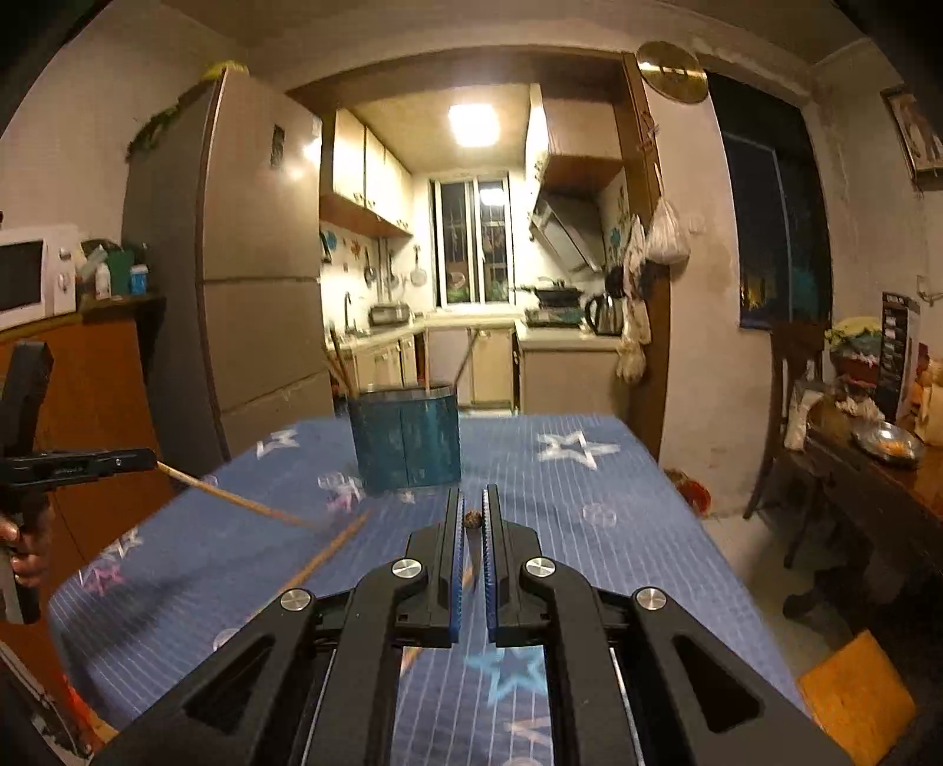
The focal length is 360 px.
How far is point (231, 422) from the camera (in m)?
0.826
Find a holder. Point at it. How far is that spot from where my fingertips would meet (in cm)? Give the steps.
Where the fingertips would meet: at (473, 501), depth ≈ 12.9 cm
Holder: at (406, 437), depth ≈ 47.7 cm
Ahead = object depth − fingertip depth = 47.7 − 12.9 = 34.8 cm
Right of the fingertips ≈ -8.6 cm
Down from the fingertips ≈ 1.1 cm
Total distance = √(ahead² + right² + down²) = √(34.8² + (-8.6)² + 1.1²) = 35.9 cm
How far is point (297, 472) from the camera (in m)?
0.562
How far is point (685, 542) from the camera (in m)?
0.328
